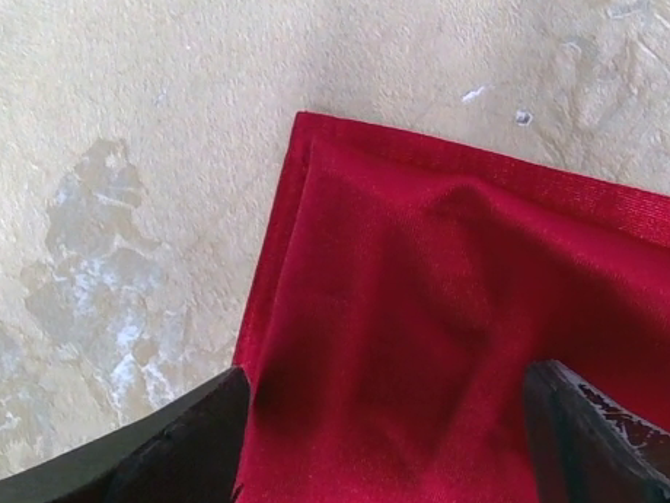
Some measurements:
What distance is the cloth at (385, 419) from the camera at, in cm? 15.5 centimeters.
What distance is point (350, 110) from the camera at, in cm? 15.9 centimeters.
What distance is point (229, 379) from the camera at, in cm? 14.1 centimeters.
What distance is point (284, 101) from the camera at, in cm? 16.4 centimeters.
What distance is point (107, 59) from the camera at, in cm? 18.0 centimeters.
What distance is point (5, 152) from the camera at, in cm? 19.2 centimeters.
